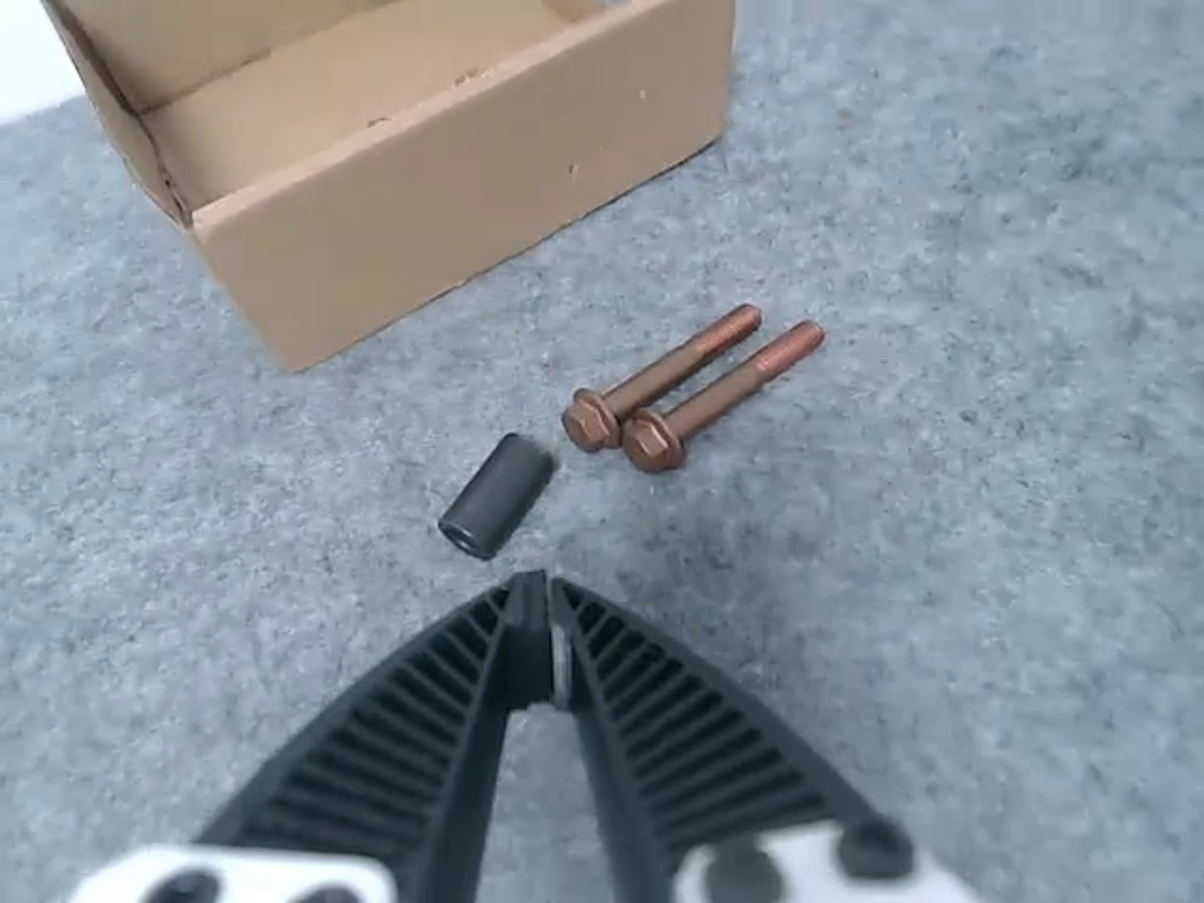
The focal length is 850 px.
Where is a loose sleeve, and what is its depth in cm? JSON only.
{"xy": [499, 493], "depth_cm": 23.5}
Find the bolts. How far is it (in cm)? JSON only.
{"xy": [719, 394], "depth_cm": 25.4}
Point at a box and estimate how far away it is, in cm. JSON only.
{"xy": [473, 179], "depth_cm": 27.0}
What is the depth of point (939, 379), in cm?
26.2
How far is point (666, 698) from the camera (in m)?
0.101
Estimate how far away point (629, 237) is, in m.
0.307
